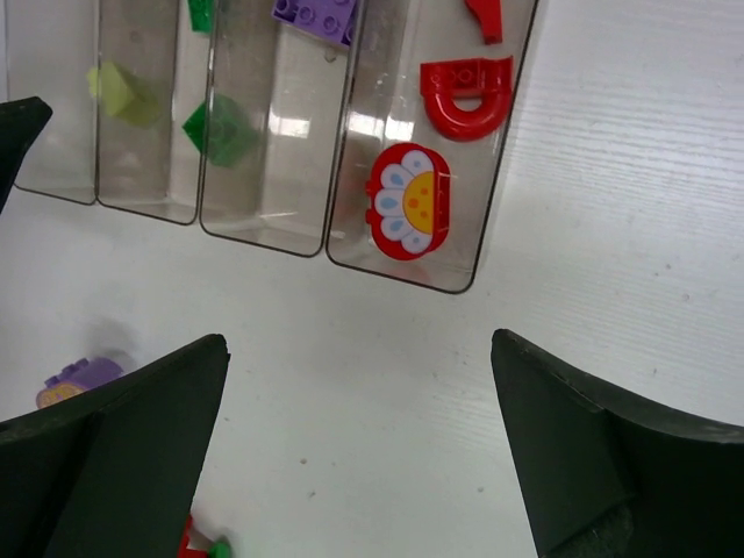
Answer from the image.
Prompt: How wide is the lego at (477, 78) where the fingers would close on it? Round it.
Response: 5 centimeters

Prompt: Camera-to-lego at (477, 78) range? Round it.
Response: 24 centimeters

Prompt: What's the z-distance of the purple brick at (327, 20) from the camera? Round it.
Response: 25 centimeters

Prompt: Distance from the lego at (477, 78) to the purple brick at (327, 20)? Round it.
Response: 9 centimeters

